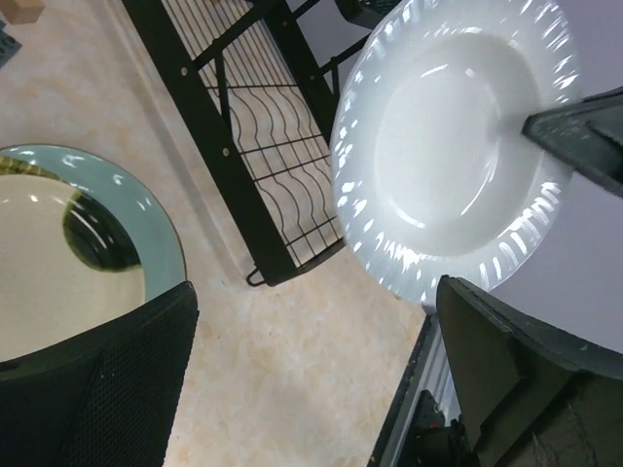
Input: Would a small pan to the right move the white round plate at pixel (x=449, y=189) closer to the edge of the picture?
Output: No
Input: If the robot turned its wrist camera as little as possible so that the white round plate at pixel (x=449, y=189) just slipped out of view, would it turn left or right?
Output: Left
